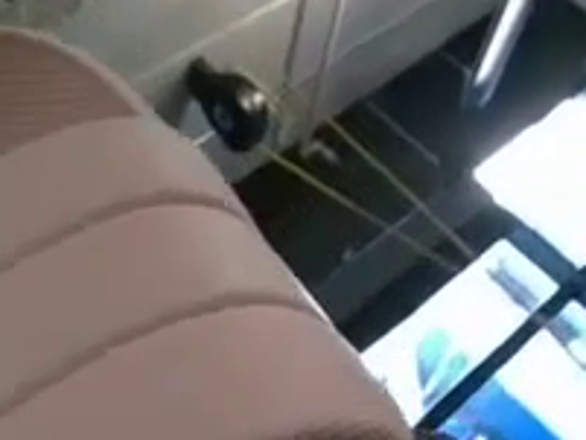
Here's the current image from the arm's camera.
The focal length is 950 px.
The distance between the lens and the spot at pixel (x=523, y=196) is 436 cm.
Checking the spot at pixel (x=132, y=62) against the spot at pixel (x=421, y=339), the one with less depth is the spot at pixel (x=132, y=62).
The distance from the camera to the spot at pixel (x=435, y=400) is 392 cm.
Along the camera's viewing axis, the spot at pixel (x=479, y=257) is 415 cm out.
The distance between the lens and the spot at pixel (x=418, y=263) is 398 cm.
